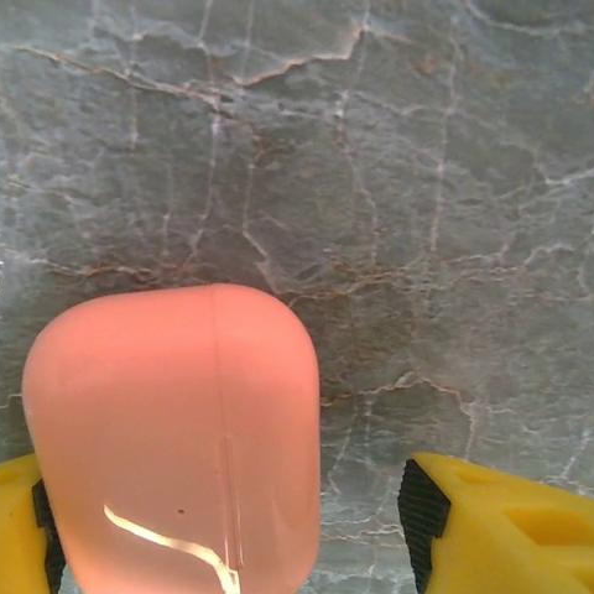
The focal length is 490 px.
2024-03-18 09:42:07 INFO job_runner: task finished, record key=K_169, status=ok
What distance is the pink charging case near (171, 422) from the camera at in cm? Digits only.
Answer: 6.8
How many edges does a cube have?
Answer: Twelve edges
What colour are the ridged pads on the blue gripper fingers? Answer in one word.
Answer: Yellow-fingered
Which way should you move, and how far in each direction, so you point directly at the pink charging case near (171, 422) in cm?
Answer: left 1.0 / up 2.6
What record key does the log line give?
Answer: K_169
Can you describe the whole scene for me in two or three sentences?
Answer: A smooth, rounded pink case sits on a grey-green stone surface crossed by pale and rusty veins. Two yellow gripper fingers with dark ridged pads come in from the lower left and lower right. Bright light falls on the lower part of the case, leaving a shiny curved streak.
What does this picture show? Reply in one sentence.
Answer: It shows a rounded pink case on a veined stone surface, with a yellow gripper finger on either side of it.
